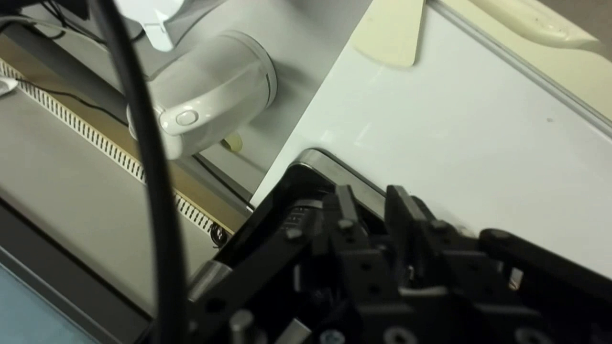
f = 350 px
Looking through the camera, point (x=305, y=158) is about 20.6 in away.
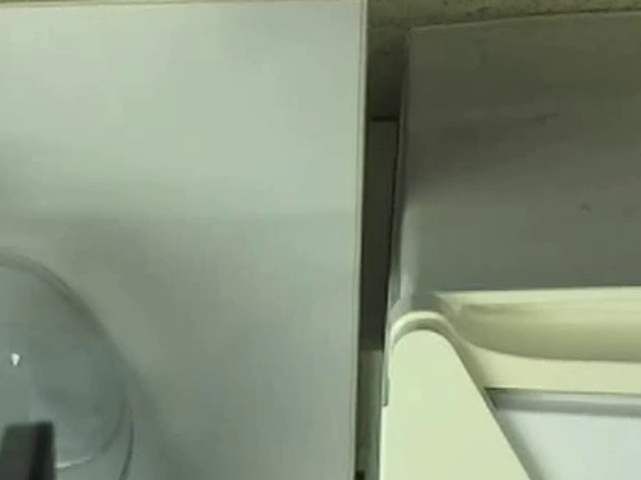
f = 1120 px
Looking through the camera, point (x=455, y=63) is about 46.0 in away.
